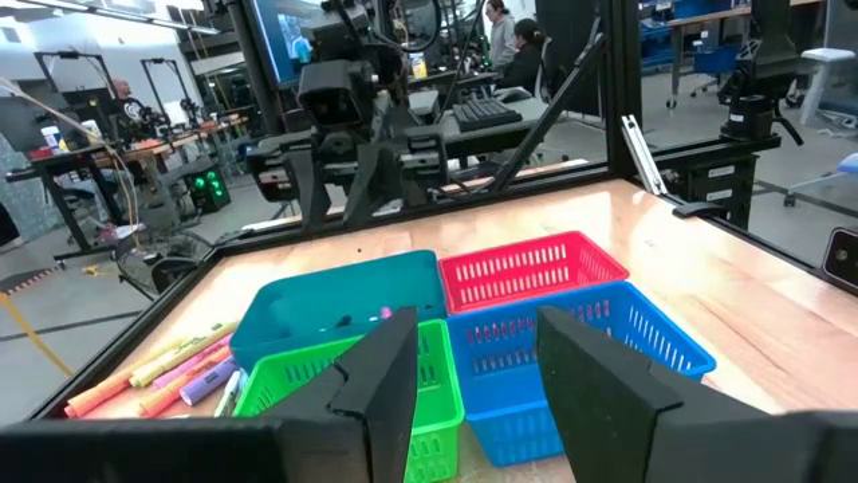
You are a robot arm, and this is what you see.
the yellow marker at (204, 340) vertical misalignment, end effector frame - 20 centimeters down
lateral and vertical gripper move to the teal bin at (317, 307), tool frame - 13 centimeters left and 16 centimeters down
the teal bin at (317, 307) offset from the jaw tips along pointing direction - 32 centimeters
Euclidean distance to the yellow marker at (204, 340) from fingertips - 45 centimeters
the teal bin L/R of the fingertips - Left
